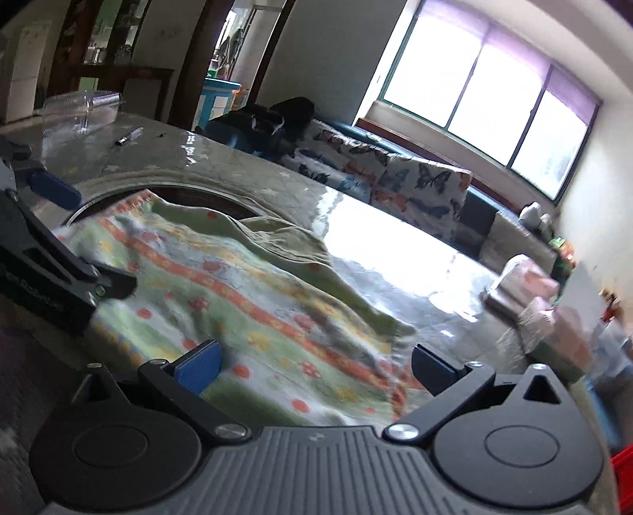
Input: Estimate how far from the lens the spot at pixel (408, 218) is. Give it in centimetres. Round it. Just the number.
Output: 172
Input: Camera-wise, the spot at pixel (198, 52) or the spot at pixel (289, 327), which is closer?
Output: spot at pixel (289, 327)
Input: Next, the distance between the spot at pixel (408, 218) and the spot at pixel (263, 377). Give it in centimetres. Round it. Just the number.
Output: 172
